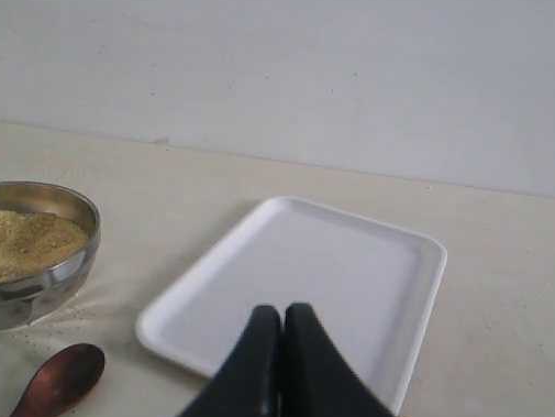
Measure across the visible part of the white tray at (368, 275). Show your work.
True span: about 19.5 cm
Opposite edges: (190, 269), (422, 336)
Apparent span = sqrt((422 - 190)^2 + (336 - 269)^2) = 241 px
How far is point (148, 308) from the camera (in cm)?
40.6
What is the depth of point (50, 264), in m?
0.396
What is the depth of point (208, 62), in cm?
65.4
